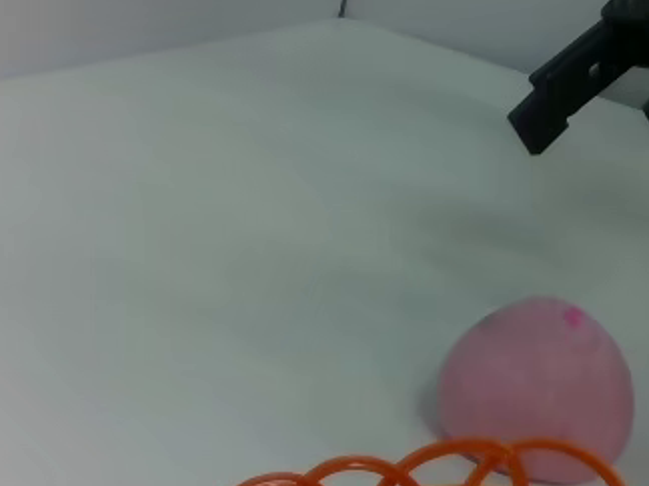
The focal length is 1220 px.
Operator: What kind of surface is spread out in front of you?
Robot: It is a plain, pale, smooth surface.
Operator: Determine whether point (311, 419) or point (375, 317) is closer to the camera. Answer in a sentence.
Robot: Point (311, 419) is nearer.
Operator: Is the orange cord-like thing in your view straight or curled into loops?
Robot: It is curled into loops.
Operator: Estimate how far from the lens point (327, 197) is. No need to be exact. Tell me briefly.
Robot: 562 mm from the camera.
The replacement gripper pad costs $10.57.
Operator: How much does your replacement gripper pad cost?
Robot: The replacement gripper pad costs $10.57.
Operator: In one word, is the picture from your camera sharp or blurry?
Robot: Blurry
Operator: Of the point located at (535, 387) and point (625, 289), which sits deeper in the scene? Answer in a sentence.
Robot: That would be point (625, 289).
